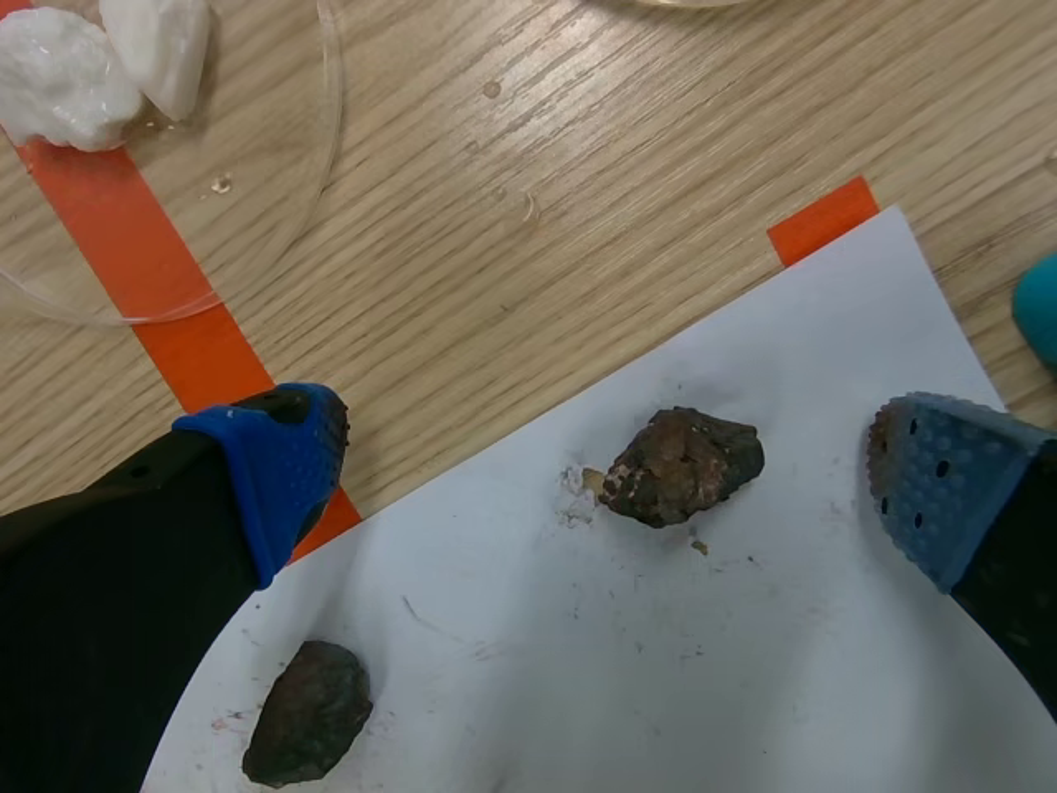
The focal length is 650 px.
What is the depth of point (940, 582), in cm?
9.3
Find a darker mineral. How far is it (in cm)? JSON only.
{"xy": [309, 712], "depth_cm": 12.2}
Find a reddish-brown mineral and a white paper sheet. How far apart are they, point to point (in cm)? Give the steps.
Reddish-brown mineral: at (681, 468), depth ≈ 10.8 cm
White paper sheet: at (793, 663), depth ≈ 12.8 cm
Offset in the image plane ≈ 4.9 cm
Depth offset = 12.8 − 10.8 = 2.0 cm
Total distance = √(offset in the image plane² + depth offset²) = √(4.9² + 2.0²) = 5.3 cm
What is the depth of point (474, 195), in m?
0.124
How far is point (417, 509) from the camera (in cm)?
13.1
